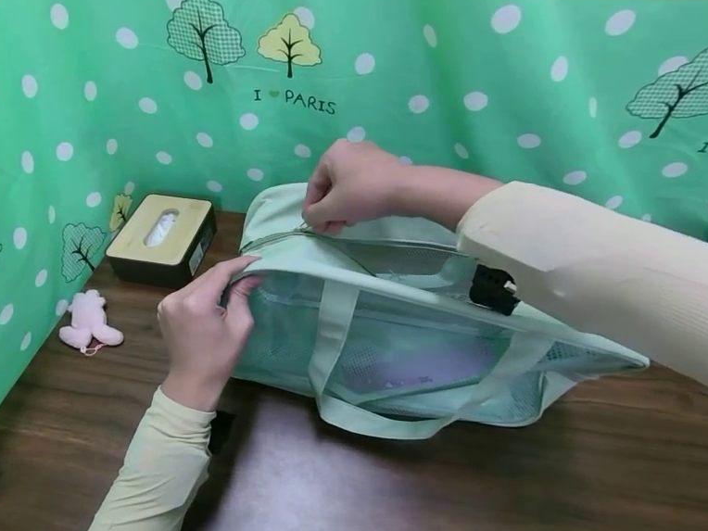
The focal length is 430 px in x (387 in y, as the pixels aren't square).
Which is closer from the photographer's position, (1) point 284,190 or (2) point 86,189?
(1) point 284,190

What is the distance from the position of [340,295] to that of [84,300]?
16.46 inches

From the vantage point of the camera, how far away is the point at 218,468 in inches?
18.13

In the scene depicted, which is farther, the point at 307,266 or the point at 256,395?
the point at 256,395

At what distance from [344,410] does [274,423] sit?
3.84 inches

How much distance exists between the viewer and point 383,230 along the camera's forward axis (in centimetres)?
42.8

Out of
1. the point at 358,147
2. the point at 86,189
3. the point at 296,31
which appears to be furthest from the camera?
the point at 86,189

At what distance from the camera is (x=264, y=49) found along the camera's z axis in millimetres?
512

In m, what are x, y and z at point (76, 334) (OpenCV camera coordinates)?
(-0.362, 0.102, 0.524)

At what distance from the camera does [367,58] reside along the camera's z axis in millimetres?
524

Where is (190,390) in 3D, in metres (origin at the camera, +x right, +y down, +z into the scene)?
(-0.127, 0.108, 0.326)

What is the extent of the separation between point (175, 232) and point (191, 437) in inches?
15.05

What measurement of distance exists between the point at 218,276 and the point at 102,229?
43.2 cm

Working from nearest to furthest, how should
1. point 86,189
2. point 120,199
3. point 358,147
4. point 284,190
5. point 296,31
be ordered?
point 358,147 → point 284,190 → point 296,31 → point 86,189 → point 120,199

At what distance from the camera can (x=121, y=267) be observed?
1.949 feet

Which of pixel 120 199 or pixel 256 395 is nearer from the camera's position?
pixel 256 395

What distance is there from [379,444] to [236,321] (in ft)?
0.848

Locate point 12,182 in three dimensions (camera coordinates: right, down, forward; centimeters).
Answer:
(-35.1, -9.5, 39.5)

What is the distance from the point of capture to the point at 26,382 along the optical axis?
485 millimetres

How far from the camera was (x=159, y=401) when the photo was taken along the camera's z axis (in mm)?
330

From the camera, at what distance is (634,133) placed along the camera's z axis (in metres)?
0.611

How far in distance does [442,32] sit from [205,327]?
42.4cm

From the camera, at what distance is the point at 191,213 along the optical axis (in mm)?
644
